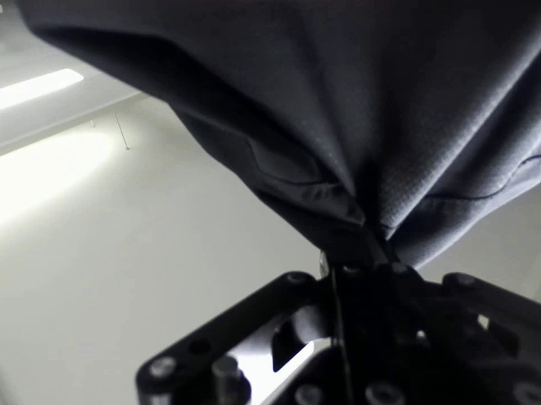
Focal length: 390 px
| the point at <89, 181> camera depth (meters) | 2.20 |
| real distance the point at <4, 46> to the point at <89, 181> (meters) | 3.26 |
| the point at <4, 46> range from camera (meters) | 4.30 |
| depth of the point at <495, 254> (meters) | 1.63 |
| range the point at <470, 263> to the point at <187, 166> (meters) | 1.56 |
